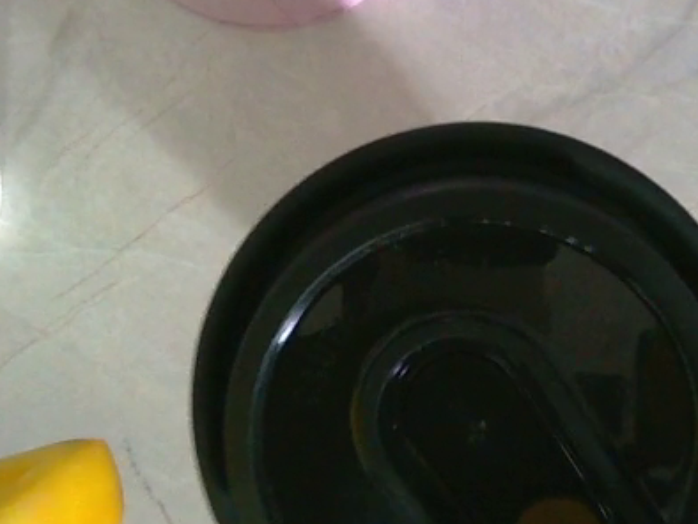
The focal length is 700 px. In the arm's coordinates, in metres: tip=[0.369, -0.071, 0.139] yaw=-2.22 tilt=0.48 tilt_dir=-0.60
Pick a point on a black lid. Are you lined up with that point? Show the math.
Black lid: pixel (477, 388)
Going straight down, the gripper lands at: (438, 446)
Gap right in the picture ≈ 0.006 m
Gap up in the picture ≈ 0.009 m
Picture right, in the arm's axes = (cos(yaw), sin(yaw)) = (cos(-2.22), sin(-2.22)) = (-0.605, -0.797)
Picture up, in the arm's axes = (-sin(yaw), cos(yaw)) = (0.797, -0.605)
Move = gap right * picture right + gap up * picture up = 0.006 * (-0.605, -0.797) + 0.009 * (0.797, -0.605) = (0.004, -0.010) m
Goal = tip + move = (0.369, -0.071) + (0.004, -0.010) = (0.373, -0.081) m
Length of the move = sqrt(0.004^2 + (-0.010)^2) = 0.011 m
Lined up (within 0.02 m)? 0.011 < 0.02, so yes
